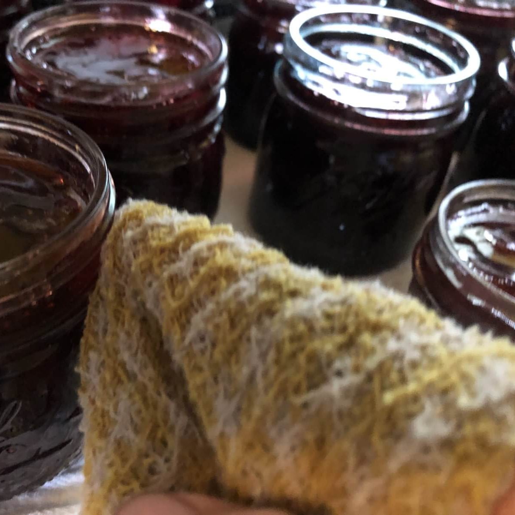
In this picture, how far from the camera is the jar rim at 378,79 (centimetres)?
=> 30.3
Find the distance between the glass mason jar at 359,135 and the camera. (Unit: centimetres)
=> 31.4
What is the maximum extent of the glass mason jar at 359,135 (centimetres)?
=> 9.7
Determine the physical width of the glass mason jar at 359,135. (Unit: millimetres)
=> 68
